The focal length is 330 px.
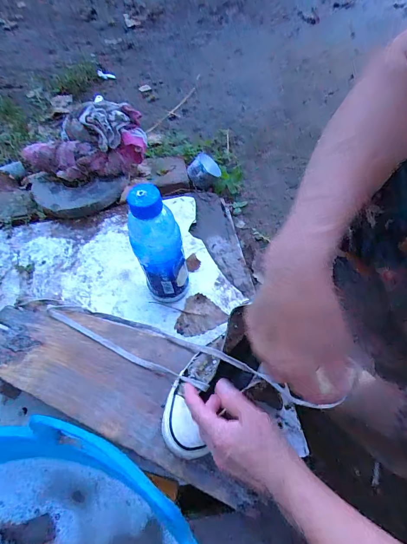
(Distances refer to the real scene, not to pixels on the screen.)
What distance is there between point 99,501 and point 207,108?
97.9cm

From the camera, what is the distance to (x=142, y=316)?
0.534m

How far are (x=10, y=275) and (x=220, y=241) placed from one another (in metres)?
0.391

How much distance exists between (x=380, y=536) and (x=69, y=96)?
125.1 cm

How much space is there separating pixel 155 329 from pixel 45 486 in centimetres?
25.4

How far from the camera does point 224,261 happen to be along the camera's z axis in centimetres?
59.9

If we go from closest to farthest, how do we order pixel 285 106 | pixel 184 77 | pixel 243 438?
pixel 243 438, pixel 285 106, pixel 184 77

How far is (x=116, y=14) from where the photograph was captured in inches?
52.87

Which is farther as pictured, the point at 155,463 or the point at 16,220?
the point at 16,220

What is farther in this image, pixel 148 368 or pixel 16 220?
pixel 16 220

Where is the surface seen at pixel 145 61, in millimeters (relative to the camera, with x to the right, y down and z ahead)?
(-201, -730, 1136)

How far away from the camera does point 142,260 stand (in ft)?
1.485

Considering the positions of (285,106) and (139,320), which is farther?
(285,106)

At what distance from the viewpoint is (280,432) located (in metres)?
0.428

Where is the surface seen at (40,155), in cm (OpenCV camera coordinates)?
(-33.8, -24.0, 67.6)

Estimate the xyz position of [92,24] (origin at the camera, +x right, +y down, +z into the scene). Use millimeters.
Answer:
(-455, -1018, 1344)

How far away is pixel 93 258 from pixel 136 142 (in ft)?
0.797

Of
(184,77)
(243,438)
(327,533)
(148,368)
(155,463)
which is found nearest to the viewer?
(327,533)

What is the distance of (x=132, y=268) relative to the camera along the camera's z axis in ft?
1.942

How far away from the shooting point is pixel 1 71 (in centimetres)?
118.5

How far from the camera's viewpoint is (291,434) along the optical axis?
427mm

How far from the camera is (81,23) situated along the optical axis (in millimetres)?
1344

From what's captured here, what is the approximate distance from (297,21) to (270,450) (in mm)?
1623
